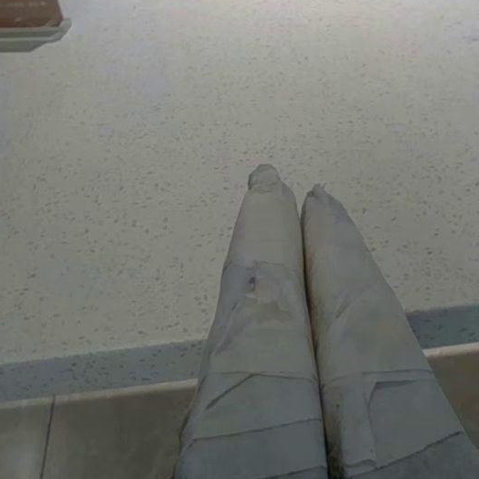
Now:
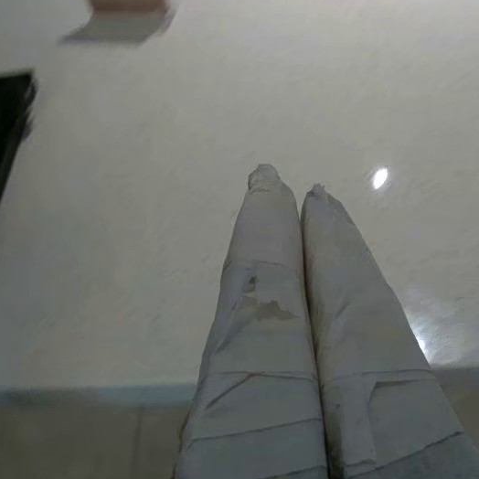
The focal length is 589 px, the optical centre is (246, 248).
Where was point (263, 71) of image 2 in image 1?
[159, 69]
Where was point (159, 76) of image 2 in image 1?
[47, 76]
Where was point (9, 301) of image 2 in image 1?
out of view
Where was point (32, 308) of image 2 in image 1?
out of view
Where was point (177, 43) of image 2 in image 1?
[69, 50]
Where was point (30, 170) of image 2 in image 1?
out of view
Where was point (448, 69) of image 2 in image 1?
[346, 61]
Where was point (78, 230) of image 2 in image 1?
out of view
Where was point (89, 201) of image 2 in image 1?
out of view
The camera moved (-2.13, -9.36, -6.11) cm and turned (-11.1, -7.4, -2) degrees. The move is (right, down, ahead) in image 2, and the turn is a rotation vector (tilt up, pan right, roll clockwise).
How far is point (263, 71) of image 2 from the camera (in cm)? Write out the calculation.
Same point in image 1: (159, 69)
Lens distortion: small
Corrected for the turn = (159, 69) rotated by (11.1, 7.4, 2) degrees = (241, -64)
Shift in y = -64 − 71 = -135 px
Pixels from centre = -64 − 248 = -312 px
Depth = (focal length × move down − pixels from centre × move ahead) ÷ shift = (589 × (-9.36) − (-312) × (-6.11)) ÷ (-135) = (-5513.04 − 1906.32) ÷ (-135) = -7419.36 ÷ (-135) = 55.0 cm
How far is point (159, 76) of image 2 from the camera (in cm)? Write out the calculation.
Same point in image 1: (47, 76)
Lens distortion: small
Corrected for the turn = (47, 76) rotated by (11.1, 7.4, 2) degrees = (125, -54)
Shift in y = -54 − 76 = -130 px
Pixels from centre = -54 − 248 = -302 px
Depth = (focal length × move down − pixels from centre × move ahead) ÷ shift = (589 × (-9.36) − (-302) × (-6.11)) ÷ (-130) = (-5513.04 − 1845.22) ÷ (-130) = -7358.26 ÷ (-130) = 56.6 cm
